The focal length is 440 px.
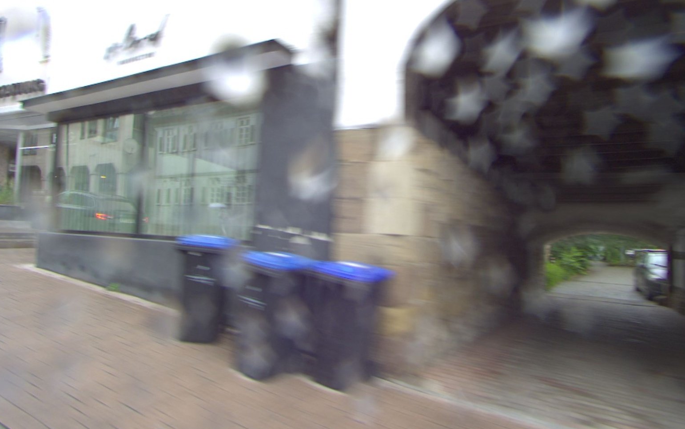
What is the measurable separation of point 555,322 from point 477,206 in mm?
3726

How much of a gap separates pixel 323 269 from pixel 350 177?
3.67 ft

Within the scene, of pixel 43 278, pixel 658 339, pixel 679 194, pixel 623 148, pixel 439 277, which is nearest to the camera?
pixel 439 277

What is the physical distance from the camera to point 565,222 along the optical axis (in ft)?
72.8

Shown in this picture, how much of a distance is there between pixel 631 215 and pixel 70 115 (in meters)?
30.9

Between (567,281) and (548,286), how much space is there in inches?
176

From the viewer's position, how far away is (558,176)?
1219 centimetres

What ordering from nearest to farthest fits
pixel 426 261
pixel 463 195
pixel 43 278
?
pixel 426 261 < pixel 463 195 < pixel 43 278

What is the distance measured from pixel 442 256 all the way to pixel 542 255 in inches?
387

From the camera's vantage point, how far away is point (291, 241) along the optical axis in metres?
4.74

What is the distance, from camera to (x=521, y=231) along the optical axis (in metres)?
10.6

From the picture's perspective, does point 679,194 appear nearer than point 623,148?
No

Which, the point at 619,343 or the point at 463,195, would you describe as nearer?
the point at 463,195

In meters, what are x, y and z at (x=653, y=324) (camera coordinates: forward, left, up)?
(9.42, -6.78, -2.30)

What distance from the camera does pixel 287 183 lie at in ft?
15.9

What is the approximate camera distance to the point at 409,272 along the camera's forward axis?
171 inches

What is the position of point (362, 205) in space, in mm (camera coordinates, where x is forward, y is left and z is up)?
(4479, -208, 85)

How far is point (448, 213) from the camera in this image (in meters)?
5.51

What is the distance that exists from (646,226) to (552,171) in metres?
21.0

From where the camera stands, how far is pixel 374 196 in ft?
14.5

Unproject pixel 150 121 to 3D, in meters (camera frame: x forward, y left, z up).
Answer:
(6.46, 2.79, 1.30)

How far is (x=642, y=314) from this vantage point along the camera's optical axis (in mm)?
10829

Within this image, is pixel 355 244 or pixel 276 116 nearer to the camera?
pixel 355 244
